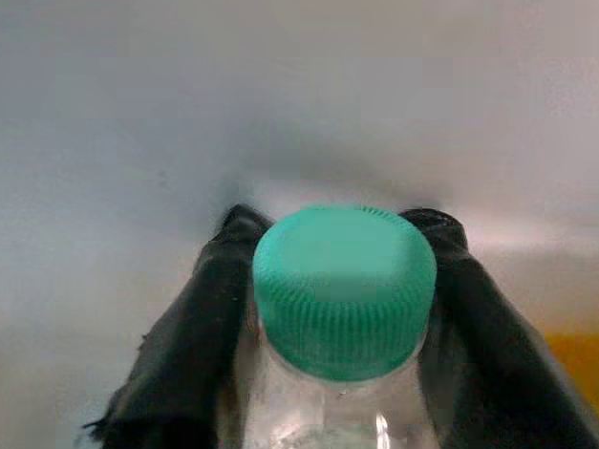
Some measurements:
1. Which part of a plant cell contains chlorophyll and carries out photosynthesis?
The chloroplast
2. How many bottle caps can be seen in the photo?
Just one
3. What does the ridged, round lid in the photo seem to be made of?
It seems to be made of plastic.
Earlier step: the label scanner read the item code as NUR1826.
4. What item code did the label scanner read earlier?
The label scanner read the item code NUR1826.
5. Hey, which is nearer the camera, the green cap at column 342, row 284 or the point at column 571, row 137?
the green cap at column 342, row 284
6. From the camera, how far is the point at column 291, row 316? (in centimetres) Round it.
6 centimetres
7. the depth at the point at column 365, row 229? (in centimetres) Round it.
7 centimetres
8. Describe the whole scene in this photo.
A clear bottle with a green ridged cap is held between two dark gripper fingers, seen from above. Behind it is a plain, blurry pale grey surface. A bit of yellow-orange shows at the right edge.
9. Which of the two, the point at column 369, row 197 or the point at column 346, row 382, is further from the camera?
the point at column 369, row 197
